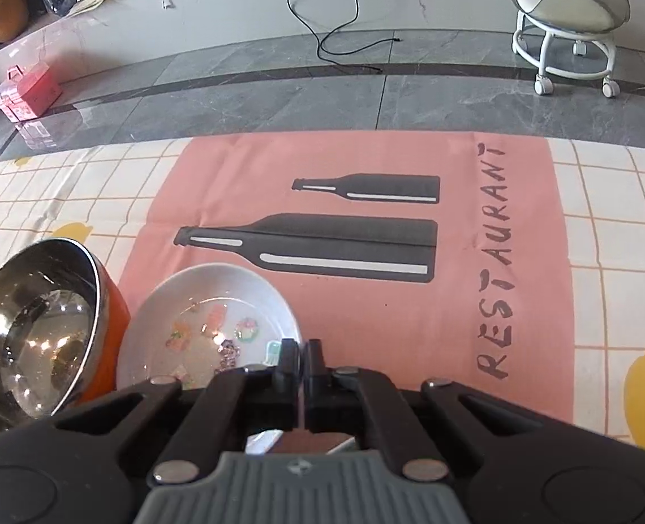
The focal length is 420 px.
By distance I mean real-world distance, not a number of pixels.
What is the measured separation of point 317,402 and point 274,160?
237mm

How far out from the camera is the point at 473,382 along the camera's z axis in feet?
0.627

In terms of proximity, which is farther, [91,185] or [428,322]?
[91,185]

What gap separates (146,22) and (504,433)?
60.73 inches

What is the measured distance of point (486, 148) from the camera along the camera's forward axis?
26.8 cm

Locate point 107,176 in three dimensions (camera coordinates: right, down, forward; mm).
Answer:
(-191, -76, 340)

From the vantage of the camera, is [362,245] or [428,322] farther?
[362,245]

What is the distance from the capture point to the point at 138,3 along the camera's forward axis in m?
1.131

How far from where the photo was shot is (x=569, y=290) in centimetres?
20.3

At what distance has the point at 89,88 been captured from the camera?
4.473 ft

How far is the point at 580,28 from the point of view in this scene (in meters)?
0.705

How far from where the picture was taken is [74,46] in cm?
130.0

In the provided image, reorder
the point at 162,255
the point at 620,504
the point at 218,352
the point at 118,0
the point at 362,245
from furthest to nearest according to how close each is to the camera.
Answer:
the point at 118,0 > the point at 162,255 > the point at 362,245 > the point at 218,352 > the point at 620,504

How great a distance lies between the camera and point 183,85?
117.5 cm

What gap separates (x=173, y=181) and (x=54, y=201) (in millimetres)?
141

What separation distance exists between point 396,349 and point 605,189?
0.175 meters

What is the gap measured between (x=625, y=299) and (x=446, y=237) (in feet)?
0.372

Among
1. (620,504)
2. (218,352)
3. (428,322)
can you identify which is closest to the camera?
(620,504)

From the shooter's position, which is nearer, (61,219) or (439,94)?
(61,219)

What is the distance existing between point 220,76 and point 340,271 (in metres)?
1.106

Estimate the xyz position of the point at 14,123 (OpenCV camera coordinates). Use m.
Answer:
(-1.357, -0.605, 1.437)

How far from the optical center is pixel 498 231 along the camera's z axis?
0.759 feet

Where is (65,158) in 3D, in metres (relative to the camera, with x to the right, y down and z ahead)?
(-0.275, -0.110, 0.385)
